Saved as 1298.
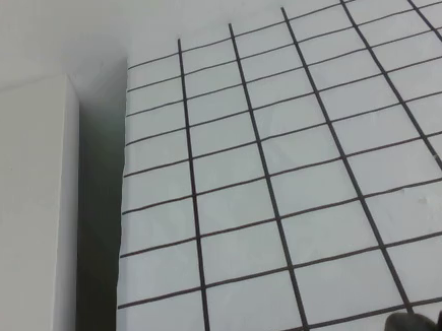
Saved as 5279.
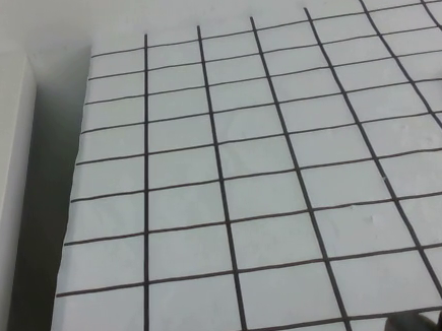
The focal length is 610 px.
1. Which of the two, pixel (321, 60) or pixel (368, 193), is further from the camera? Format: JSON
{"answer": "pixel (321, 60)"}
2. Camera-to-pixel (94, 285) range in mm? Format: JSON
{"answer_mm": 337}
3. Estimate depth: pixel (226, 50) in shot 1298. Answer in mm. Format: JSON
{"answer_mm": 549}
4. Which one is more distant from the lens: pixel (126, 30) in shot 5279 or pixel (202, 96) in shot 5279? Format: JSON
{"answer": "pixel (126, 30) in shot 5279"}
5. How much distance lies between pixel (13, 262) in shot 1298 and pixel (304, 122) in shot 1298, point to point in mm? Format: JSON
{"answer_mm": 222}
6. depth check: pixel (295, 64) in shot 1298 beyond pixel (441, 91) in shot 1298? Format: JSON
{"answer": true}
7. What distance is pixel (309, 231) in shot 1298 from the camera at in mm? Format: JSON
{"answer_mm": 354}
